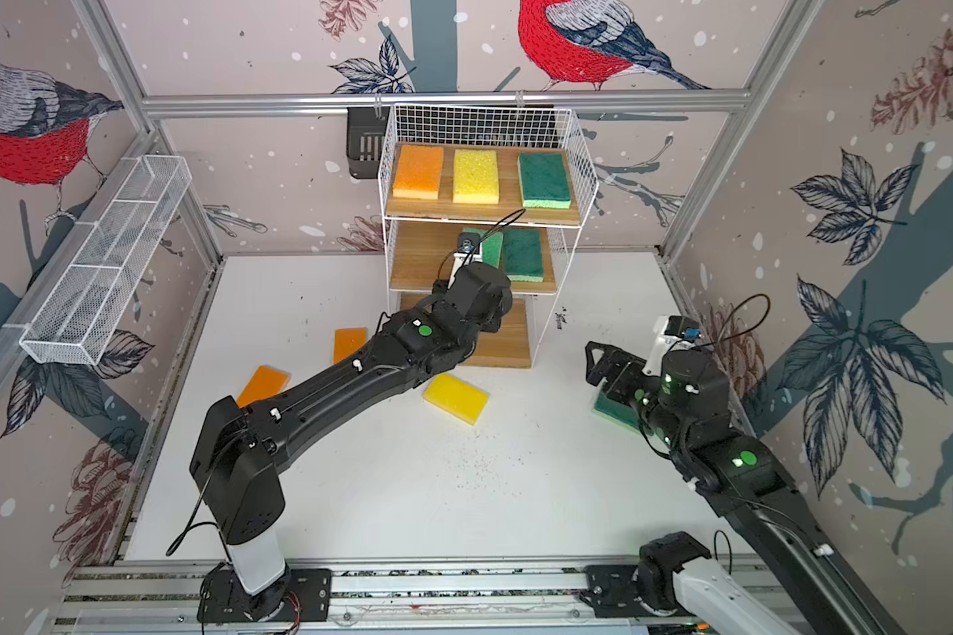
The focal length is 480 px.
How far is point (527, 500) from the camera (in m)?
0.844
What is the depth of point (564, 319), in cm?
109.9
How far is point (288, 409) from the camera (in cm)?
46.5
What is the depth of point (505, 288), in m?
0.575
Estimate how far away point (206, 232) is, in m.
1.212
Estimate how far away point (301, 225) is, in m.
1.222
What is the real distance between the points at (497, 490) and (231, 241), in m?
0.891
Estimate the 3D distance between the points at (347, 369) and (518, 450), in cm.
52.9
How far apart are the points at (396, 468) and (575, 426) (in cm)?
34.7
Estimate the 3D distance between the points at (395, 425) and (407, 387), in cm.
46.7
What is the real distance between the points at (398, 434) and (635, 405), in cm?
44.5
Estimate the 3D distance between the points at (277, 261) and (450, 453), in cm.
65.8
